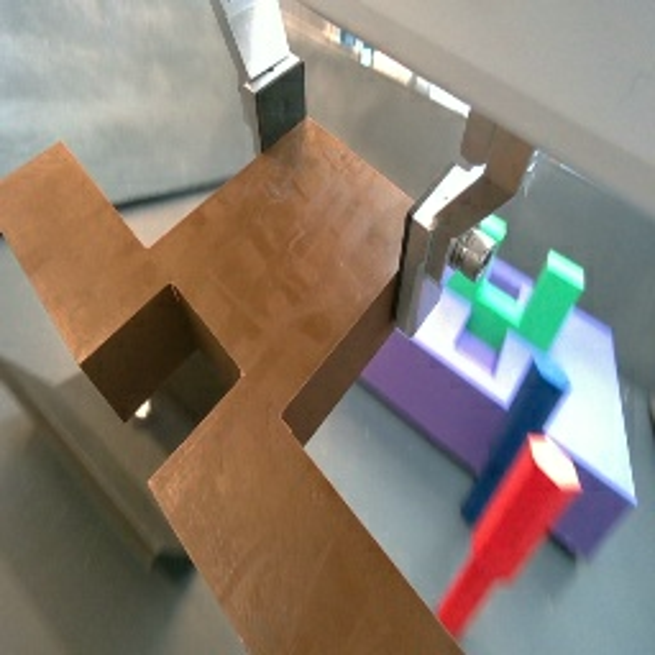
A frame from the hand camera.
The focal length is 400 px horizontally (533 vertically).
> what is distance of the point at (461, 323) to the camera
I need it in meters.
0.339 m
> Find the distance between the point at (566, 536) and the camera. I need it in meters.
0.278 m
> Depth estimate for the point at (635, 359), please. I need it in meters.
0.484 m
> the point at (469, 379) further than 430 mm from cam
no
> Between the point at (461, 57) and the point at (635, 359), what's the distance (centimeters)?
55.4 cm
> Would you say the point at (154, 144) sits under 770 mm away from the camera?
yes
